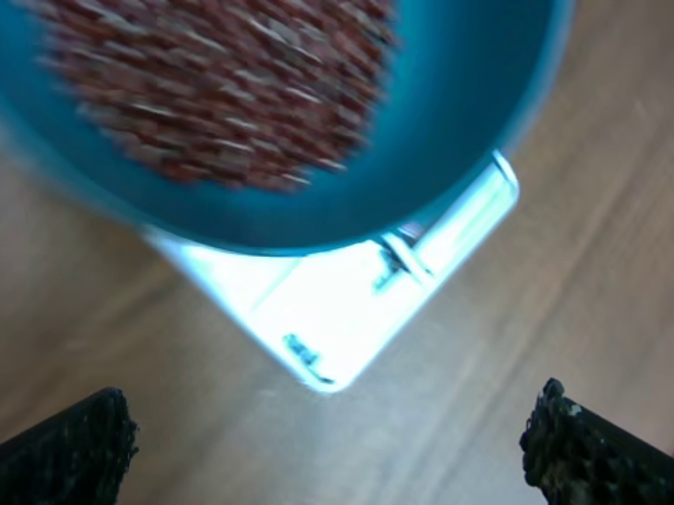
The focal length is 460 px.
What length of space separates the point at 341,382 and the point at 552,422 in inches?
5.46

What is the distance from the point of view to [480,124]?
0.145 metres

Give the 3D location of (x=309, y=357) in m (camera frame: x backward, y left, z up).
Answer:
(-0.210, 0.013, -0.048)

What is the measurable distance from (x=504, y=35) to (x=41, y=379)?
222mm

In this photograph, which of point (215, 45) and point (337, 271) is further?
point (337, 271)

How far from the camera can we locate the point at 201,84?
0.145m

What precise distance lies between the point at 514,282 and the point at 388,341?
3.43 inches

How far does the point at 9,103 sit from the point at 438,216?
0.178 meters

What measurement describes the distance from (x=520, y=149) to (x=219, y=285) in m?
0.185

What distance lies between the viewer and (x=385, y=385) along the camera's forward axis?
0.807ft

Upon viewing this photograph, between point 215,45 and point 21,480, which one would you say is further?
point 215,45

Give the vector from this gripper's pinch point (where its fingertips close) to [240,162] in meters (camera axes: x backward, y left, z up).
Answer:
(-0.059, 0.032, 0.065)

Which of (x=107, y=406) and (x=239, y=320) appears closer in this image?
(x=107, y=406)

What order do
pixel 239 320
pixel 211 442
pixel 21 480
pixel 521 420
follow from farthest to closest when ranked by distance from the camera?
pixel 521 420
pixel 211 442
pixel 239 320
pixel 21 480

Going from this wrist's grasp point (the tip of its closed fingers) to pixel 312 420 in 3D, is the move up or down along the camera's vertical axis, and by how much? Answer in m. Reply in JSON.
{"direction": "down", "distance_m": 0.052}

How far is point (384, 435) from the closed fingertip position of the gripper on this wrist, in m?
0.169

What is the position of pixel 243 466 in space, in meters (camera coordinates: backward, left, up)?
(-0.223, 0.046, -0.105)

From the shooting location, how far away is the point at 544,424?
0.310 ft

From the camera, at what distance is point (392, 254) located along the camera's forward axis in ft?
0.720

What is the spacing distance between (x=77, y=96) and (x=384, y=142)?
10.2 centimetres

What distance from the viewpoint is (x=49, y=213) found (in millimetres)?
185

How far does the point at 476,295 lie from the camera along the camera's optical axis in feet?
0.856

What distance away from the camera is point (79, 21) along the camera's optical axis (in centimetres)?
13.2

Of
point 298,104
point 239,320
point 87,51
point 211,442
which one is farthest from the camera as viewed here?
point 211,442

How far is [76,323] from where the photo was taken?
19.2 centimetres

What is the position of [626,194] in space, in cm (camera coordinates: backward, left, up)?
(-29.4, -18.9, 3.8)

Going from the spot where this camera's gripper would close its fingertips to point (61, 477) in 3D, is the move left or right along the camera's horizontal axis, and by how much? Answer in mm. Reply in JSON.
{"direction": "left", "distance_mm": 45}
